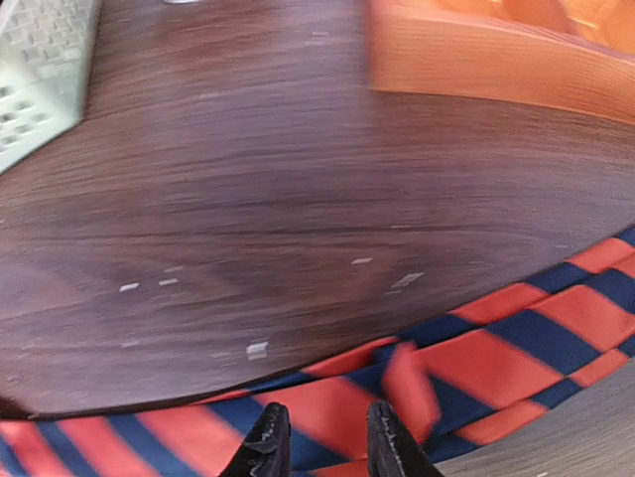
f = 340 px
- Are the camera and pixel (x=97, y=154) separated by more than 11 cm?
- Yes.
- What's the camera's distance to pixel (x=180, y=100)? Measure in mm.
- Roughly 155 mm.
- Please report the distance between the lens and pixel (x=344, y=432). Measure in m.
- Roughly 0.109 m.
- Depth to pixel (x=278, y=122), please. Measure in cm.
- Roughly 14.8 cm.
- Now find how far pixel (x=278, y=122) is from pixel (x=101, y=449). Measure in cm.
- Roughly 17.6 cm.
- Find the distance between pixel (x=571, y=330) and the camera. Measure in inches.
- Roughly 4.4 in.
